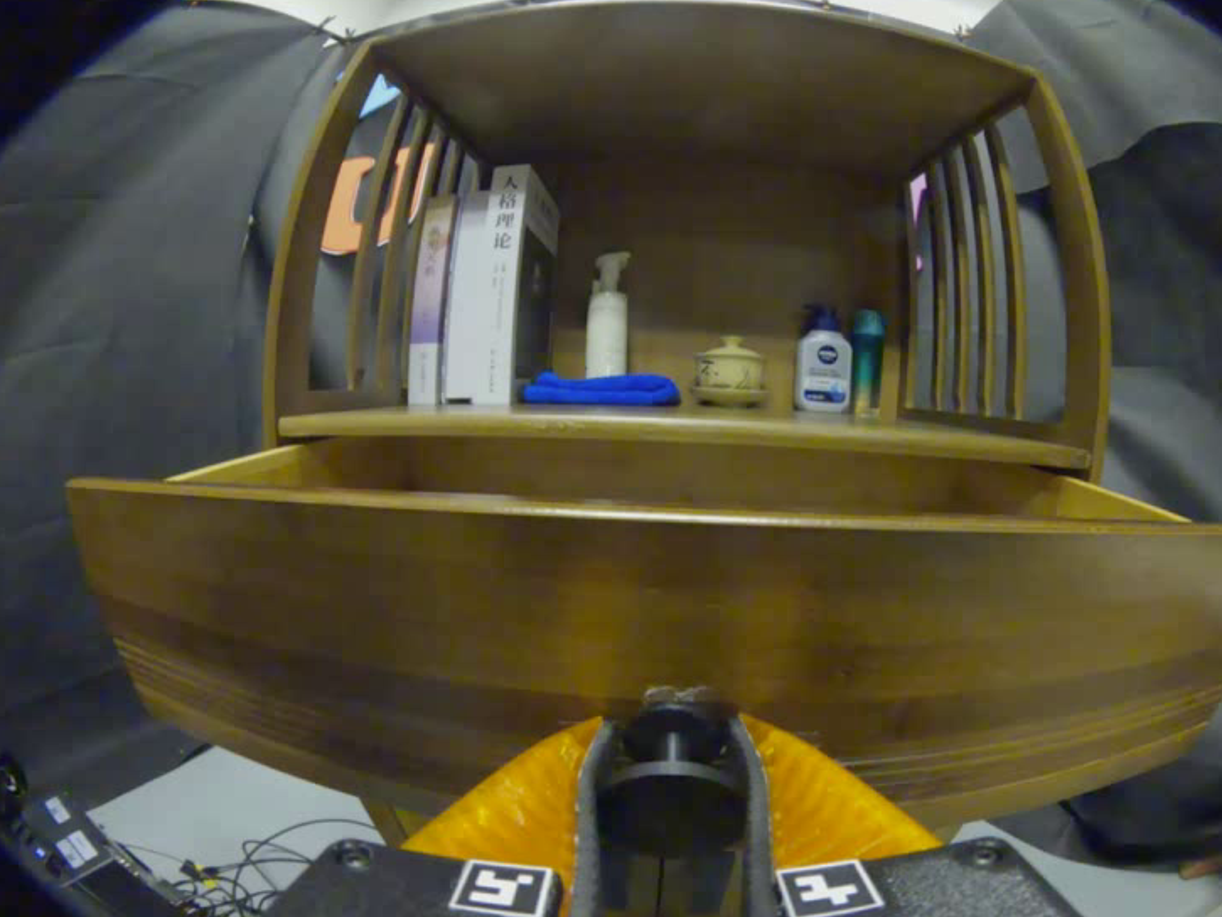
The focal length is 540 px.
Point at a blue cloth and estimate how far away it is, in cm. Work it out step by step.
Pixel: (632, 388)
Endpoints: (526, 387), (676, 390)
Apparent span = √((676 − 526)² + (390 − 387)²) = 150 px
Actual span ≈ 13.5 cm
Depth = focal length × actual span ÷ apparent span = 540 × 13.5 ÷ 150 = 48.6 cm
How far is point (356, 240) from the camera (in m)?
0.814
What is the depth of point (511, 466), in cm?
35.5
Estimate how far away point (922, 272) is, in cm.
52.0
